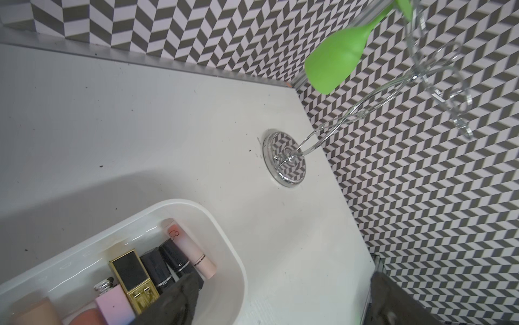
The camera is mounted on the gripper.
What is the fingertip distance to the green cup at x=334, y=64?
My estimate: 35.8 centimeters.
